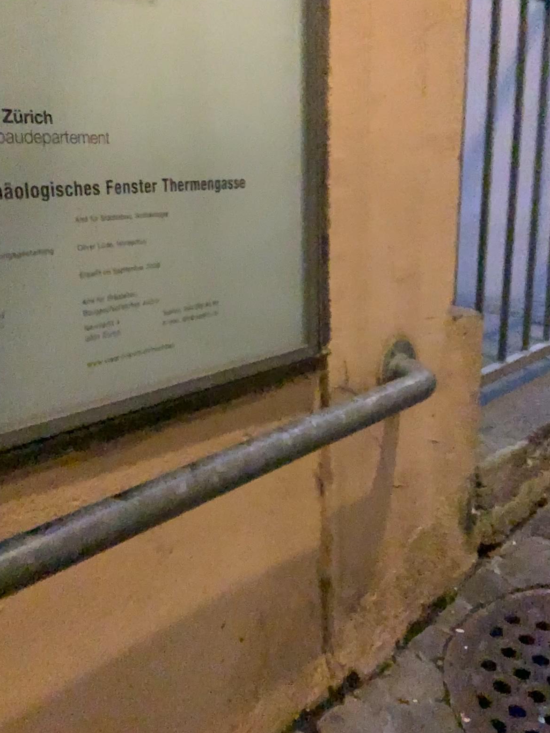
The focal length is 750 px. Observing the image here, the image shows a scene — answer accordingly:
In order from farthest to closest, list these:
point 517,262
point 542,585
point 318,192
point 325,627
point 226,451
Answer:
point 517,262, point 542,585, point 325,627, point 318,192, point 226,451

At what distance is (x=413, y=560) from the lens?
4.10ft

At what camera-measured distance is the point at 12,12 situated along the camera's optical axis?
1.99 ft

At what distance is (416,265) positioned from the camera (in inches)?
43.8

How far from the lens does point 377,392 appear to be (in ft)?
3.20

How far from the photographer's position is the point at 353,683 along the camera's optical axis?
114 centimetres

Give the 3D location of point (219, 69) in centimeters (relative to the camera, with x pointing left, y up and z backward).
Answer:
(6, 31, -76)

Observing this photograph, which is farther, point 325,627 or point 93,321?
point 325,627

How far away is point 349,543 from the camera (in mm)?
1111

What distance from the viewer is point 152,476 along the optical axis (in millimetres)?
768

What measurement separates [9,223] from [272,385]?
40 cm

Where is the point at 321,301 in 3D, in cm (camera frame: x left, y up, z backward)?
(-6, 8, -95)

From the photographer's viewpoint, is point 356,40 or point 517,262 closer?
point 356,40

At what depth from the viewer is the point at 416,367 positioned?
3.59 feet

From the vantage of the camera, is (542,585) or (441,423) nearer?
(441,423)

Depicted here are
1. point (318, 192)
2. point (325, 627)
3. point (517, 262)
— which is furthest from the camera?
point (517, 262)

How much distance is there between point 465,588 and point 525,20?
1.87 m

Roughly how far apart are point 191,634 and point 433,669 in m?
0.48

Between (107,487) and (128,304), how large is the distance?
0.19 metres

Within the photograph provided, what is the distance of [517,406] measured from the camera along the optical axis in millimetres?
1708

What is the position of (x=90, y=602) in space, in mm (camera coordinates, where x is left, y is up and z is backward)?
(189, -241, -778)

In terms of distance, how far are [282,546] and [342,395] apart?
0.22m

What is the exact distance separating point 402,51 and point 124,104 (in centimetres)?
47
